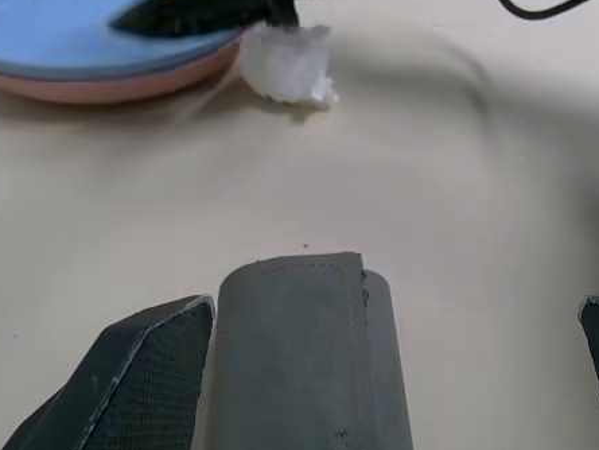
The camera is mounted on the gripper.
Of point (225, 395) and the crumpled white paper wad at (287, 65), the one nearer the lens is point (225, 395).
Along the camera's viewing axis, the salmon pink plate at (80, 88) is 295 millimeters out.
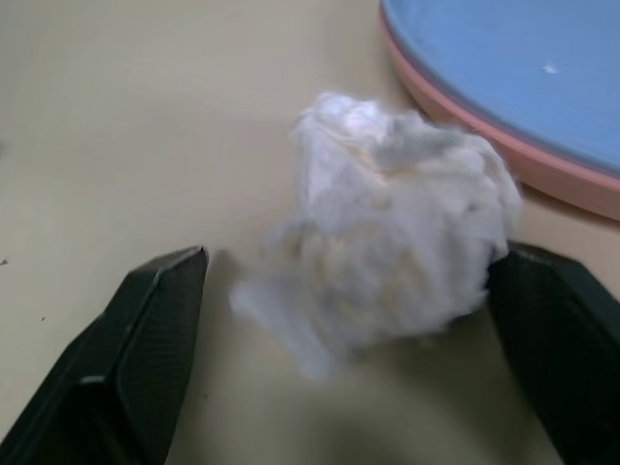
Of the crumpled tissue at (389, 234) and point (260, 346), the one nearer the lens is the crumpled tissue at (389, 234).
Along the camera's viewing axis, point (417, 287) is 72 millimeters out.
